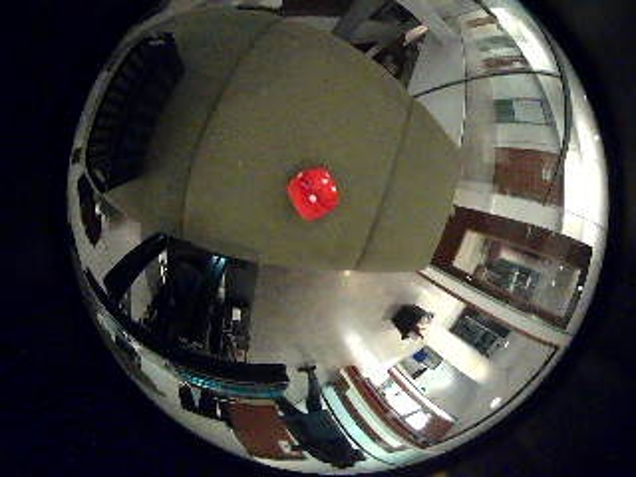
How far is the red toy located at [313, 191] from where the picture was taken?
0.331 m.
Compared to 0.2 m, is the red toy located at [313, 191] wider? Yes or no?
No.
